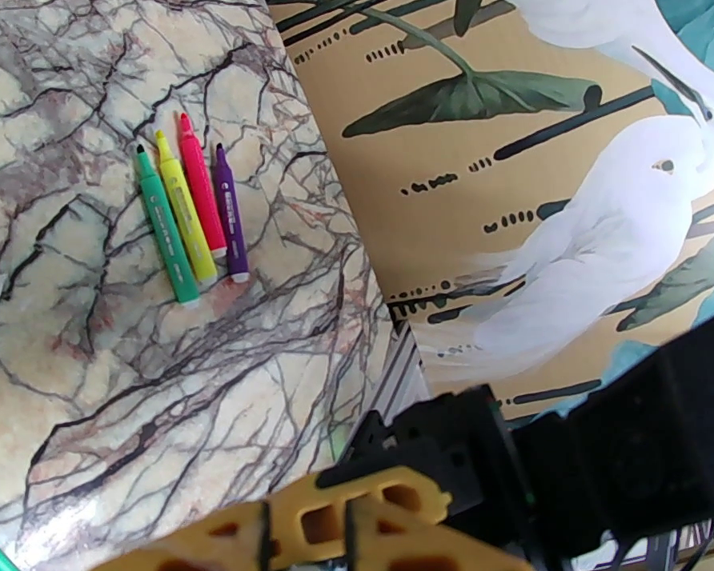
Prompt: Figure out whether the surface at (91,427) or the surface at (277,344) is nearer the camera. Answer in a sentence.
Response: In this photo, of the surface at (277,344) and the surface at (91,427), the one closer to the camera is the surface at (91,427).

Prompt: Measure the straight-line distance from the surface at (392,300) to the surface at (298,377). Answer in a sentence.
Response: From the surface at (392,300) to the surface at (298,377) it is 33.5 centimetres.

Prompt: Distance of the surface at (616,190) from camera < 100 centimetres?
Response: Yes

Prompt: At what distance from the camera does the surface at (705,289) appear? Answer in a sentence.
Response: Along the camera's viewing axis, the surface at (705,289) is 66.3 centimetres out.

